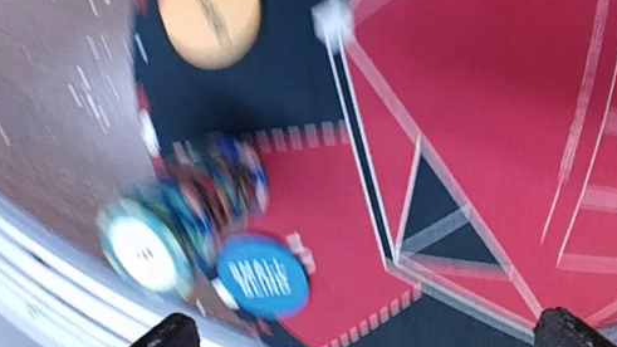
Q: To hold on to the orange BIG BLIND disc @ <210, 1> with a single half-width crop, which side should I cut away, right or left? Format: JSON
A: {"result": "right"}
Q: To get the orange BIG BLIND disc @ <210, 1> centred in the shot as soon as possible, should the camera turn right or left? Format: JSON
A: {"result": "left"}
